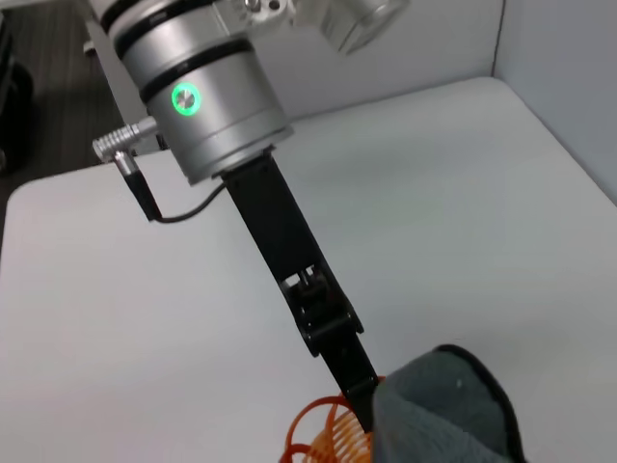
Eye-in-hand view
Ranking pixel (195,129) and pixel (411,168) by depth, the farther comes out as pixel (411,168).
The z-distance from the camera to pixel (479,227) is 47 centimetres.
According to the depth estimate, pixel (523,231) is 46 centimetres from the camera.
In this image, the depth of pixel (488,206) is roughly 48 centimetres.
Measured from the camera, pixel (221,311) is 43 centimetres away.
